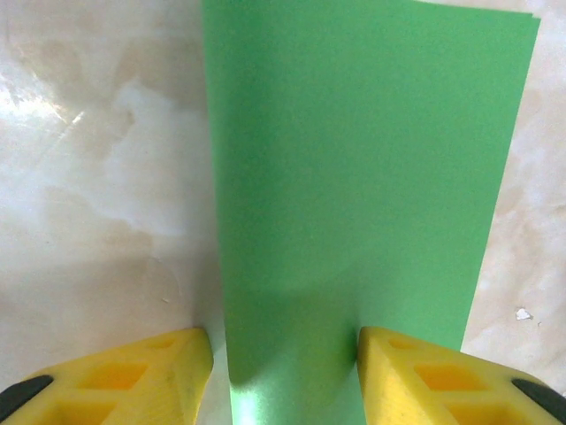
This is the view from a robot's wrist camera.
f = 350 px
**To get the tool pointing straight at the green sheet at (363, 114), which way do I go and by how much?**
Right: 1 inch; up: 2 inches.

